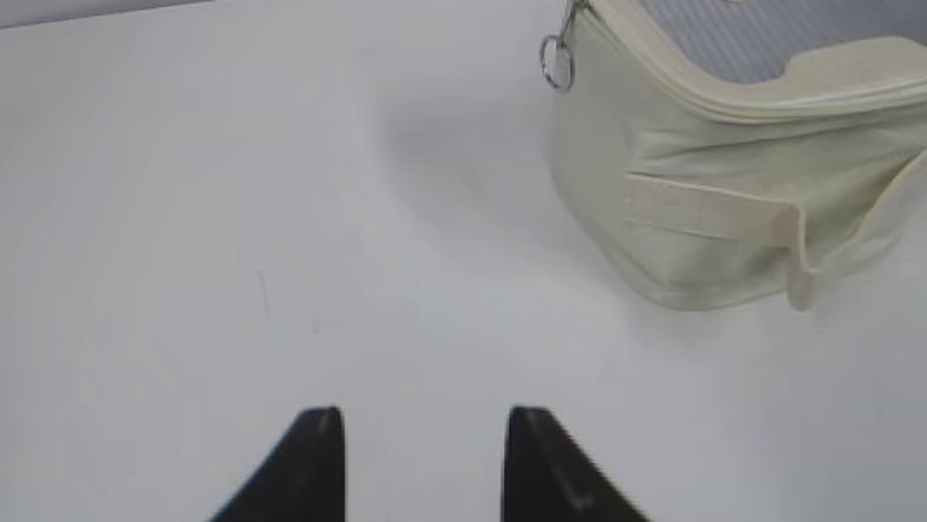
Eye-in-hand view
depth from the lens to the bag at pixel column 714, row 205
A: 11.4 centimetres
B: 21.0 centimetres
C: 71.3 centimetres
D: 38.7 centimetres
D: 38.7 centimetres
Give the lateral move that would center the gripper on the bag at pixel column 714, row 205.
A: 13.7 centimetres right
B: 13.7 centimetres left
A: 13.7 centimetres right
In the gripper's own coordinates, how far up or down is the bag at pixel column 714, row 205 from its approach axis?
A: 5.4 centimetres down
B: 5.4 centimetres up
A: 5.4 centimetres down
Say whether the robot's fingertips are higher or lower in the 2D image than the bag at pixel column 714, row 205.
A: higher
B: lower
B: lower
